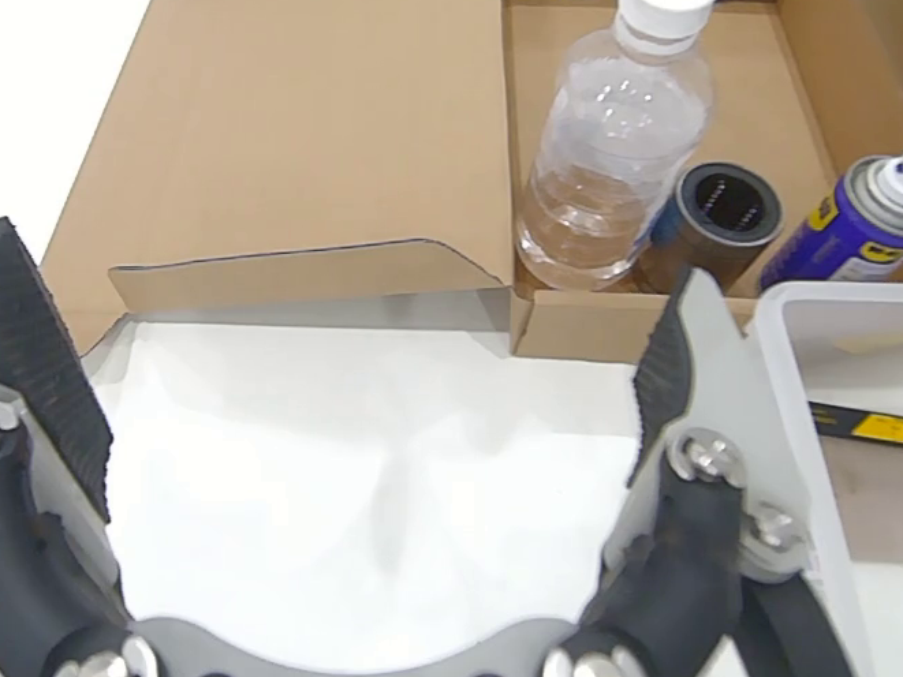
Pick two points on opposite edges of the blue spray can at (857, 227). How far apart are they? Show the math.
Actual span ~ 4.3 cm
Edge pixels: (827, 197), (897, 268)
Apparent span = sqrt((897 - 827)**2 + (268 - 197)**2) = 100 px
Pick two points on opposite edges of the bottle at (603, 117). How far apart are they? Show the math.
Actual span ~ 6.0 cm
Edge pixels: (553, 102), (695, 145)
Apparent span = sqrt((695 - 553)**2 + (145 - 102)**2) = 148 px
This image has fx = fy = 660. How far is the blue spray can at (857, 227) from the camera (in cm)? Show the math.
Distance = focal length * actual span / apparent span = 660 * 4.3 / 100 = 28.4 cm
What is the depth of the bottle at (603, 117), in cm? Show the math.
Distance = focal length * actual span / apparent span = 660 * 6.0 / 148 = 26.8 cm
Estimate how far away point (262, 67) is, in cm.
43.6
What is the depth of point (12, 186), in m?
0.424
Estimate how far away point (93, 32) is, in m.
0.500
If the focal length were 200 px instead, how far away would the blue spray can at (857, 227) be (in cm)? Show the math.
Distance = focal length * actual span / apparent span = 200 * 4.3 / 100 = 8.6 cm
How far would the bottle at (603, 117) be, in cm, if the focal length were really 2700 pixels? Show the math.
Distance = focal length * actual span / apparent span = 2700 * 6.0 / 148 = 109.5 cm
